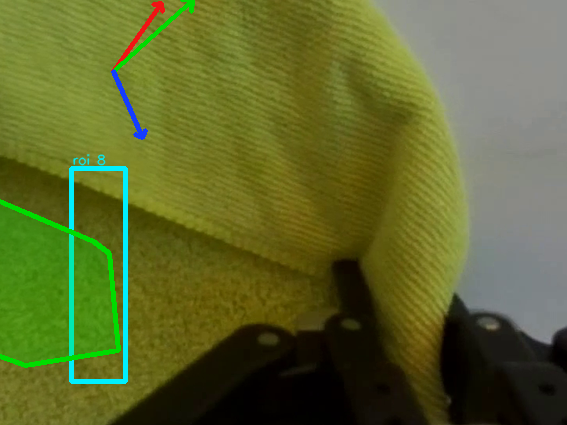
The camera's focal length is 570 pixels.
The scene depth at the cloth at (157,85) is 150 mm.
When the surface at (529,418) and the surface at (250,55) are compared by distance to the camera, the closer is the surface at (529,418).
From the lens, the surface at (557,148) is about 160 mm away.
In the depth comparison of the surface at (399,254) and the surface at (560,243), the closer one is the surface at (399,254).
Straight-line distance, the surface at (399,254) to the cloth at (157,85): 76 mm.
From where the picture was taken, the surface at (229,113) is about 150 mm away.
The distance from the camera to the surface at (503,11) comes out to 156 mm.
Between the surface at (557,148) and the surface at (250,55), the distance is 88 mm.
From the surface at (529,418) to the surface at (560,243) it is 88 mm.
